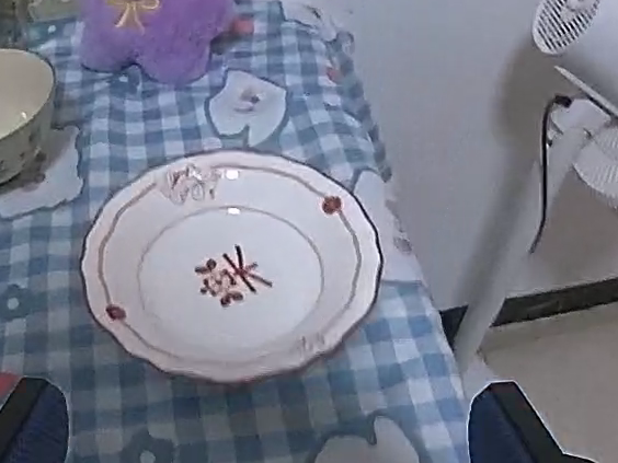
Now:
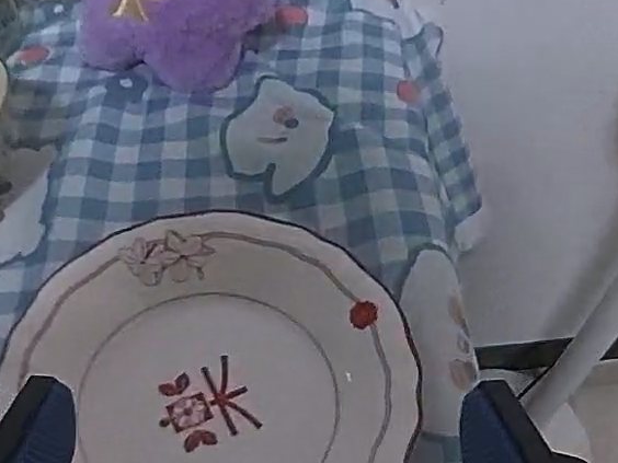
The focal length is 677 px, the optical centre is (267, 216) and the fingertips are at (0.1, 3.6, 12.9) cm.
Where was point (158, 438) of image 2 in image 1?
[201, 300]
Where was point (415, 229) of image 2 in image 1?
[355, 158]
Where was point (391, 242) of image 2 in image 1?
[340, 168]
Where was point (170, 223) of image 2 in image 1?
[189, 160]
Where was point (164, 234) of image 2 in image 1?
[186, 167]
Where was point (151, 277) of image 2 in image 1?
[178, 198]
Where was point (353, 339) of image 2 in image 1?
[326, 221]
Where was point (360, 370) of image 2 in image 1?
[334, 241]
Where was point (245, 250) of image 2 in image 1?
[243, 174]
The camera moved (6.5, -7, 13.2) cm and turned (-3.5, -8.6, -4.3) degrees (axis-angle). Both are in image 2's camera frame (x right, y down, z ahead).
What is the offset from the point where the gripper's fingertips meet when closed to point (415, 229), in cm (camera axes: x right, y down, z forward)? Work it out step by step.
Match in image 1: (355, 158)
Lens distortion: small
Without the rotation = (355, 158) rotated by (3.5, 8.6, 4.3) degrees = (468, 124)
Parallax in y = 124 - 229 = -105 px
Pixels from centre = 124 - 216 = -92 px
Depth = (focal length × move down - pixels from centre × move ahead) / parallax = (677 × (-7) - (-92) × 13.2) / (-105) = (-4739 - (-1214.4)) / (-105) = -3524.6 / (-105) = 33.6 cm
Right of the camera ≈ 7.5 cm
Down from the camera ≈ 0.7 cm
Offset = (right, down, depth) - fingertips = (7.5, 0.7, 33.6) - (0.1, 3.6, 12.9) = (7.4, -2.9, 20.7) cm
Between the fingers? no
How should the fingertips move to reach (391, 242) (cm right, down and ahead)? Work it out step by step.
Match in image 1: (340, 168)
Lens distortion: small
Without the rotation = (340, 168) rotated by (3.5, 8.6, 4.3) degrees = (451, 134)
Parallax in y = 134 - 242 = -108 px
Pixels from centre = 134 - 216 = -82 px
Depth = (focal length × move down - pixels from centre × move ahead) / parallax = (677 × (-7) - (-82) × 13.2) / (-108) = (-4739 - (-1082.4)) / (-108) = -3656.6 / (-108) = 33.9 cm
Right of the camera = (x - centre x) × depth / focal length = (391 - 267) × 33.9 / 677 = 6.2 cm
Down from the camera = (y - centre y) × depth / focal length = (242 - 216) × 33.9 / 677 = 1.3 cm
Offset = (right, down, depth) - fingertips = (6.2, 1.3, 33.9) - (0.1, 3.6, 12.9) = (6.1, -2.3, 21.0) cm
Between the fingers? no
